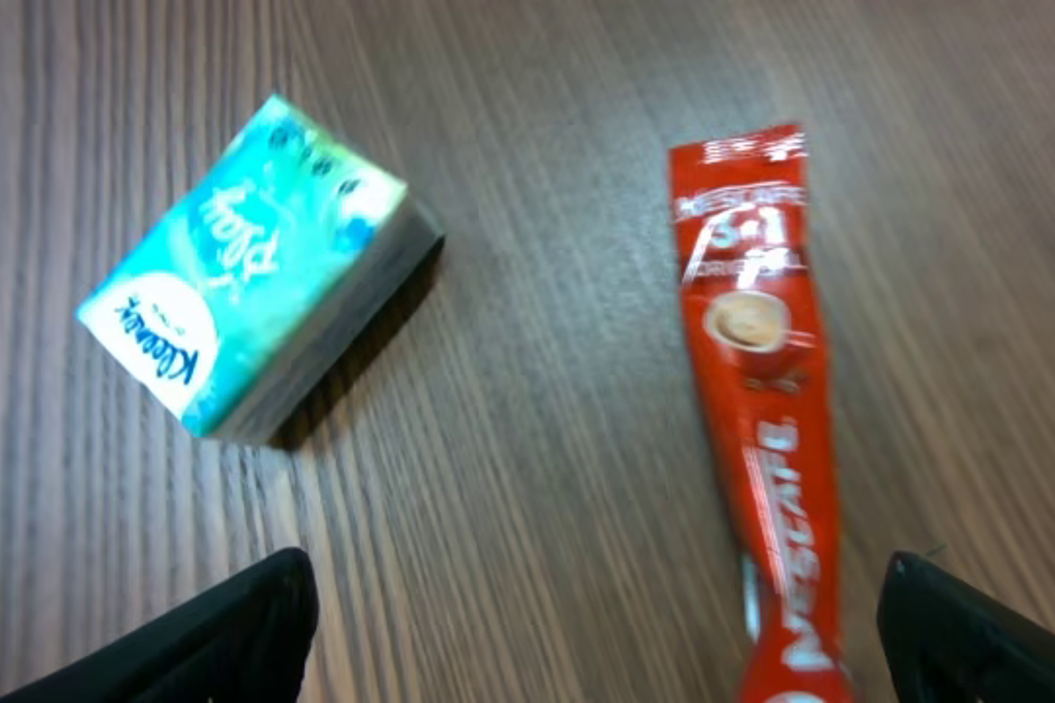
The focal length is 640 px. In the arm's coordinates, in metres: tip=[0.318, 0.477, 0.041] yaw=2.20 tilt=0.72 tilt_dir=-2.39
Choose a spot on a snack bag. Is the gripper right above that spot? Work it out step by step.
Snack bag: at (741, 194)
Where the gripper would land: (619, 567)
Offset right in the image: about 0.031 m
Offset up in the image: about 0.088 m
Image right, in the arm's axes = (cos(yaw), sin(yaw)) = (cos(2.20), sin(2.20)) = (-0.589, 0.808)
Image up, in the arm's axes = (-sin(yaw), cos(yaw)) = (-0.808, -0.589)
Move = offset right * image right + offset up * image up = 0.031 * (-0.589, 0.808) + 0.088 * (-0.808, -0.589) = (-0.089, -0.027) m
New position = tip + move = (0.318, 0.477) + (-0.089, -0.027) = (0.229, 0.450) m
Distance to move = sqrt((-0.089)^2 + (-0.027)^2) = 0.093 m
Lined up (within 0.02 m)? 0.093 >= 0.02, so no
